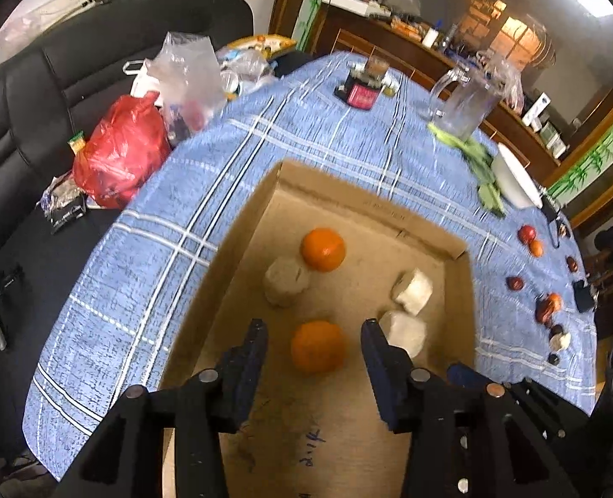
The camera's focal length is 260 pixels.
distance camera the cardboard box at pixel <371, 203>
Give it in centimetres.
22.4 centimetres.
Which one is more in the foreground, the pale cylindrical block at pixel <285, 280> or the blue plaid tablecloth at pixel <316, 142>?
The pale cylindrical block.
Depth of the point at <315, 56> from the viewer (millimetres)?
1004 millimetres.
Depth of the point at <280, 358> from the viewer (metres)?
0.163 metres.
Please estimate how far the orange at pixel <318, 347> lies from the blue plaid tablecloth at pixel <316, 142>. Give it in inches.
8.9 inches.
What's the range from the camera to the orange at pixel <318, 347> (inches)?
5.3 inches.
